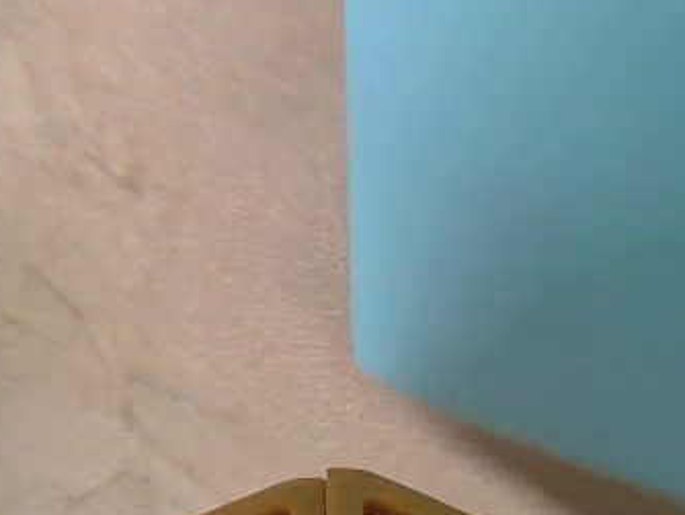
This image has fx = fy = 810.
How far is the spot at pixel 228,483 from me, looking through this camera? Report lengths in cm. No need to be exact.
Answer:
Roughly 14 cm.
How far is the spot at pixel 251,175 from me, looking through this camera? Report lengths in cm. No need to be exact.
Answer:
Roughly 11 cm.
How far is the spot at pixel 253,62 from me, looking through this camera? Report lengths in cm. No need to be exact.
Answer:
Roughly 10 cm.
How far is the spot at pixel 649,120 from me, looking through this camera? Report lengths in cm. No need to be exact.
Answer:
Roughly 7 cm.
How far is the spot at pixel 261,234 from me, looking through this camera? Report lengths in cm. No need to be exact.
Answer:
Roughly 11 cm.
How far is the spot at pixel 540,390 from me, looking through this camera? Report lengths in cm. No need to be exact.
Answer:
Roughly 9 cm.
